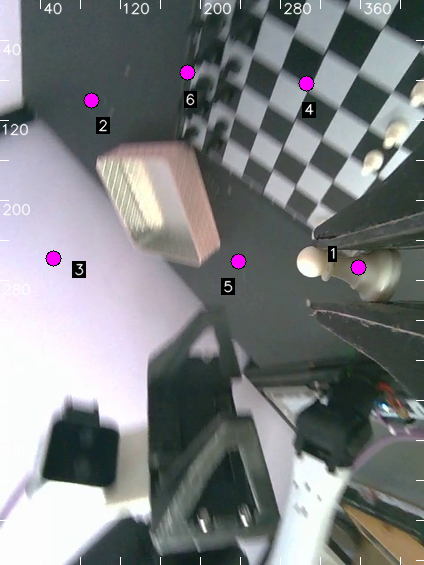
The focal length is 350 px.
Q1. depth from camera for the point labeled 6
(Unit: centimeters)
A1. Roughly 37.9 cm.

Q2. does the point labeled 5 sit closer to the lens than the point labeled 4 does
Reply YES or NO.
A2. NO

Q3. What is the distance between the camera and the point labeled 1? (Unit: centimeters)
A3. Maybe 9.0 cm.

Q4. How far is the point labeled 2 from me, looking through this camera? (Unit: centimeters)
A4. Its depth is about 53.3 cm.

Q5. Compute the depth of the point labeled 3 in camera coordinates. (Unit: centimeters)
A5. The depth is 67.7 cm.

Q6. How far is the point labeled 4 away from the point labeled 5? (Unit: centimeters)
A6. About 29.0 cm apart.

